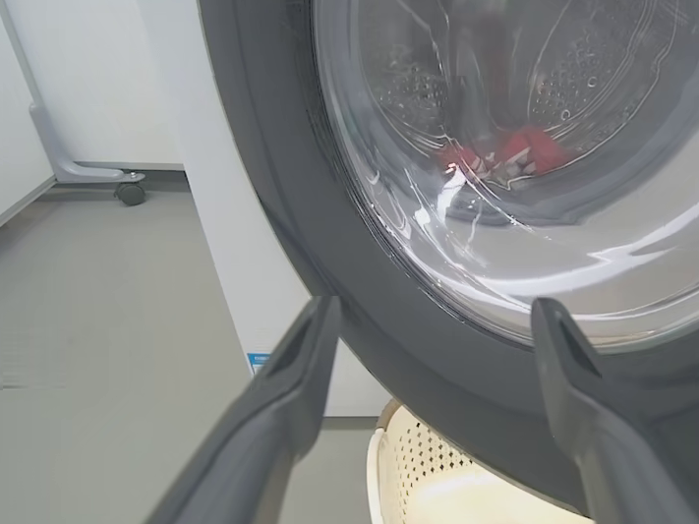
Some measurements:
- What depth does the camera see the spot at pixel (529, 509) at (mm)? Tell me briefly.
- 469 mm, roughly.
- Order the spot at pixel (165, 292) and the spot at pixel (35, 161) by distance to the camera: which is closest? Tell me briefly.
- Going with the spot at pixel (165, 292).
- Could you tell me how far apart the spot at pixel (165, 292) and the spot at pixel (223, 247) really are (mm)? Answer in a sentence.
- The distance is about 431 mm.
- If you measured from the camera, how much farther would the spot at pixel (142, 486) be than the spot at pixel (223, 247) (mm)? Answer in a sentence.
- It's 120 mm deeper.
